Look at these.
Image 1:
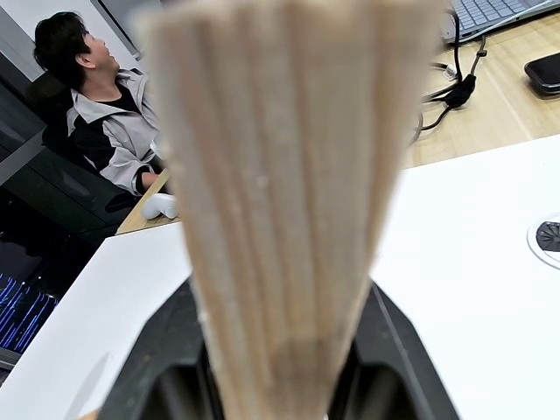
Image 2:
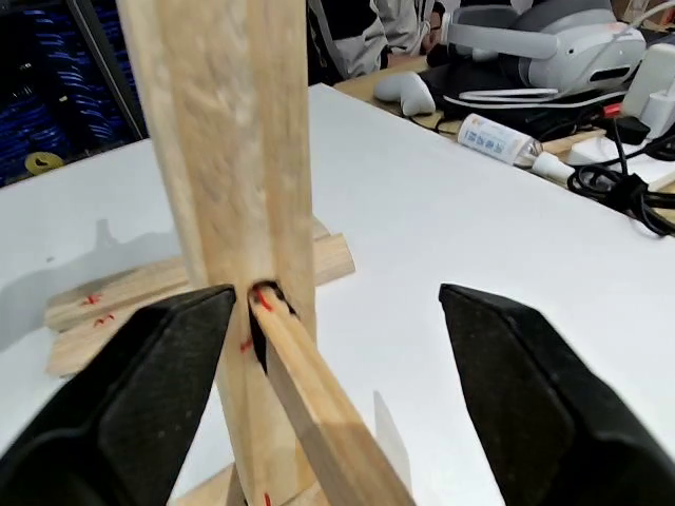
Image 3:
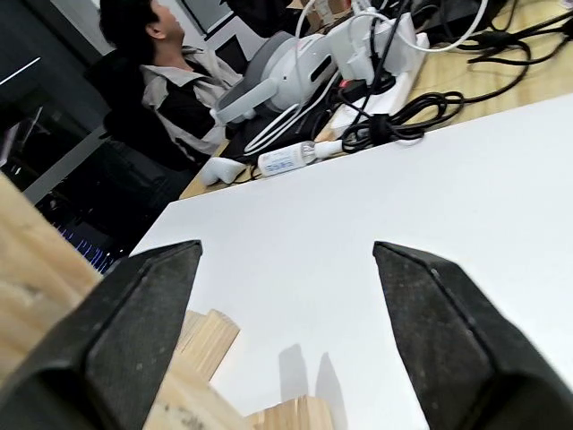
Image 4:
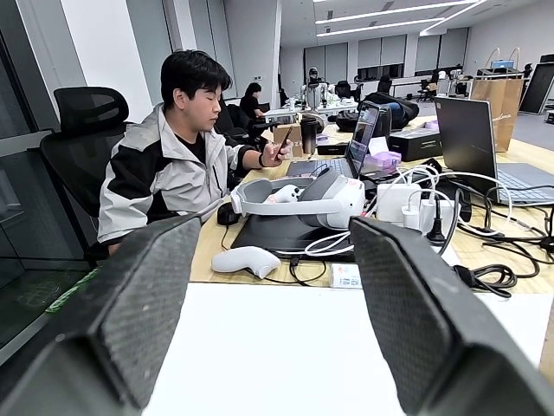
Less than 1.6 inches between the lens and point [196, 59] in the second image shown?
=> No
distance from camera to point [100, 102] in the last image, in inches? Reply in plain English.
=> 41.0 inches.
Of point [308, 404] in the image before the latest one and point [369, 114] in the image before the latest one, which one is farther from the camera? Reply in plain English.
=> The more distant is point [369, 114] in the image before the latest one.
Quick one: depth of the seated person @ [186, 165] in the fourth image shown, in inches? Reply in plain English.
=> 35.4 inches or so.
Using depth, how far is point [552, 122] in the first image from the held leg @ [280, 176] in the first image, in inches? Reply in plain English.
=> I get 14.9 inches.
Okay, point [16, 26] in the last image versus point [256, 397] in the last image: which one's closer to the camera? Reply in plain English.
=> The nearer one is point [256, 397] in the last image.
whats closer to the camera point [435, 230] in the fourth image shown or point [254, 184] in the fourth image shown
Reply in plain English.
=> Closer: point [435, 230] in the fourth image shown
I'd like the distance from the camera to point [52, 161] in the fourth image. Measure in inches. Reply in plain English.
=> Depth: 35.2 inches.
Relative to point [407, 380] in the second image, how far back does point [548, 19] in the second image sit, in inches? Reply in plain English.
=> 7.8 inches more distance.
